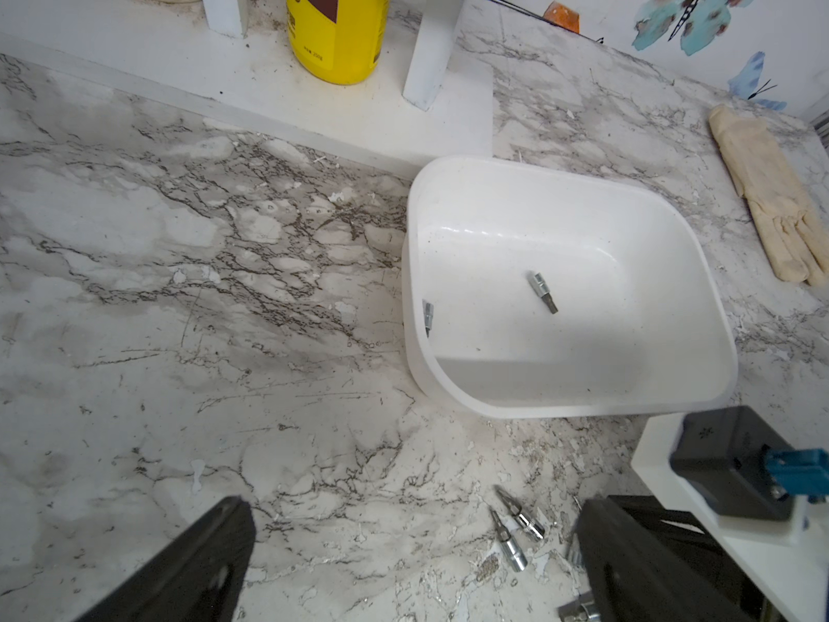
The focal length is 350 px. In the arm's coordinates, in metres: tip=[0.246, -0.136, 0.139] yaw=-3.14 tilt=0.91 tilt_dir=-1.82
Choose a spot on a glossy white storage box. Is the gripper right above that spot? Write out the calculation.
Glossy white storage box: pixel (632, 351)
Going straight down, the gripper lands at: (348, 492)
Error right in the image ≈ 0.238 m
Error up in the image ≈ 0.102 m
Image right, in the arm's axes = (cos(yaw), sin(yaw)) = (cos(-3.14), sin(-3.14)) = (-1.000, -0.002)
Image up, in the arm's axes = (-sin(yaw), cos(yaw)) = (0.002, -1.000)
Move = error right · image right + error up · image up = 0.238 · (-1.000, -0.002) + 0.102 · (0.002, -1.000) = (-0.238, -0.102) m
New position = tip + move = (0.246, -0.136) + (-0.238, -0.102) = (0.008, -0.238) m
Length of the move = √((-0.238)² + (-0.102)²) = 0.259 m
Lined up (within 0.02 m)? 0.259 ≥ 0.02, so no
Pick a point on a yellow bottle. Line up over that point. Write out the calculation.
Yellow bottle: pixel (334, 29)
Going straight down, the gripper lands at: (348, 492)
Error right in the image ≈ -0.039 m
Error up in the image ≈ 0.278 m
Image right, in the arm's axes = (cos(yaw), sin(yaw)) = (cos(-3.14), sin(-3.14)) = (-1.000, -0.002)
Image up, in the arm's axes = (-sin(yaw), cos(yaw)) = (0.002, -1.000)
Move = error right · image right + error up · image up = -0.039 · (-1.000, -0.002) + 0.278 · (0.002, -1.000) = (0.040, -0.278) m
New position = tip + move = (0.246, -0.136) + (0.040, -0.278) = (0.286, -0.414) m
Length of the move = √(0.040² + (-0.278)²) = 0.281 m
Already lined up (within 0.02 m)? 0.281 ≥ 0.02, so no
